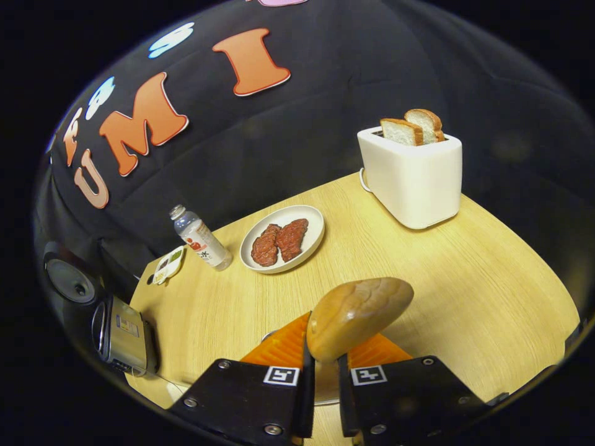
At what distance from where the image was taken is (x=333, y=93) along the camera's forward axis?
0.433 metres

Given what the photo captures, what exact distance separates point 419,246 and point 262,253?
0.982 feet

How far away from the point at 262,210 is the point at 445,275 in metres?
0.523

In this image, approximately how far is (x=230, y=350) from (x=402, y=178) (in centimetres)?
41.1

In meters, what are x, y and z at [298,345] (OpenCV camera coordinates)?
(-0.002, 0.078, 0.092)

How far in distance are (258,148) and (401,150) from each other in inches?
16.39

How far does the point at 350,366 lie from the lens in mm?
71

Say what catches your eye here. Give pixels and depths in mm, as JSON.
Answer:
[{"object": "white toaster", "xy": [412, 172], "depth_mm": 226}]

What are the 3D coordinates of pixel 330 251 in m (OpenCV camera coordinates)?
(0.058, 0.059, 0.353)

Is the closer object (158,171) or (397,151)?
(397,151)

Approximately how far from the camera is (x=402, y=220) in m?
0.298

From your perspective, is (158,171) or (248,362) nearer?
(248,362)

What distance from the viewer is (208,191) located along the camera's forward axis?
0.594 meters

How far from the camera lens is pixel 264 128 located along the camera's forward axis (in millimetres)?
491

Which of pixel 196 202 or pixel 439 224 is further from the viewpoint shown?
pixel 196 202

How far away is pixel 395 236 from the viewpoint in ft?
1.030

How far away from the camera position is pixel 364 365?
0.070m

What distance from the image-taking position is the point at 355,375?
0.059 m
